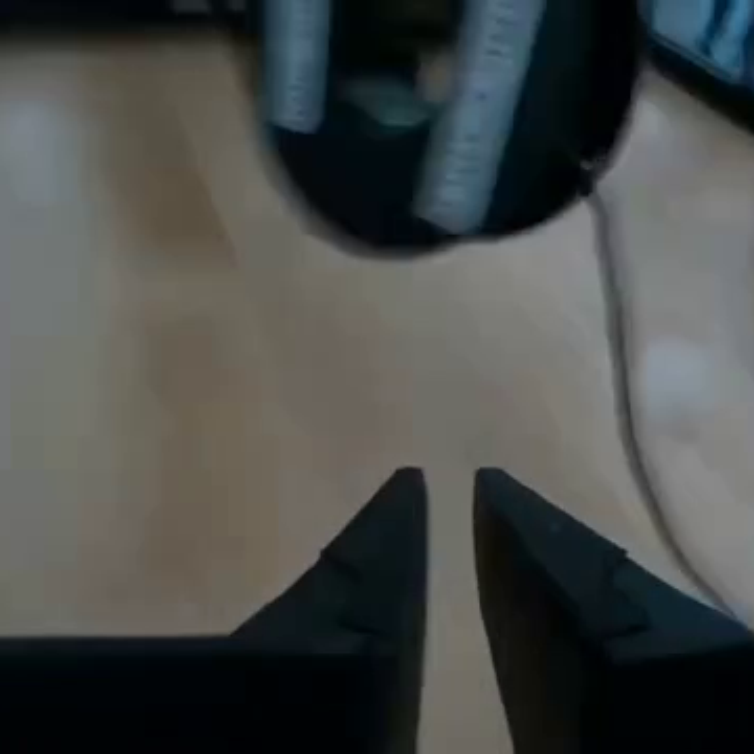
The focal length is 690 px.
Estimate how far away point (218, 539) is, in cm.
19.0
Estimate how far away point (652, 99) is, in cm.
44.7
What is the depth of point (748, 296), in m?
0.30
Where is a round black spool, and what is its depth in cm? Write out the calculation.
Position in the image: (352, 164)
Edges: (264, 127), (623, 127)
Size in pixels = 623 - 264 = 359 px
Real size ~ 6.6 cm
Distance from the camera = focal length * real size / size in pixels = 690 * 6.6 / 359 = 12.7 cm
